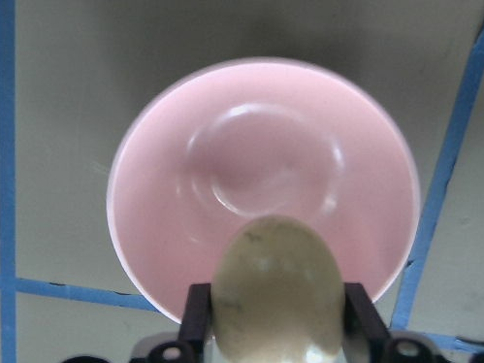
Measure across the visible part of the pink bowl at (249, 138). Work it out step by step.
True size ~ 12.9 cm
Edges: (106, 201), (414, 168)
Size in the image = sqrt((414 - 106)**2 + (201 - 168)**2) = 310 px
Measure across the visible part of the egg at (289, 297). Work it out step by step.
True size ~ 4.1 cm
Edges: (211, 297), (343, 297)
Size in the image = 343 - 211 = 132 px
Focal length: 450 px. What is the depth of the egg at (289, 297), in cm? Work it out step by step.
Distance = focal length * true size / size in the image = 450 * 4.1 / 132 = 14.0 cm
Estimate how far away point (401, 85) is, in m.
0.23
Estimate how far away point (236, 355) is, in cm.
13.5
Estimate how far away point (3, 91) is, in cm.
23.4
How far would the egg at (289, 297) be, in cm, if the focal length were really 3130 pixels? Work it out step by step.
Distance = focal length * true size / size in the image = 3130 * 4.1 / 132 = 97.2 cm
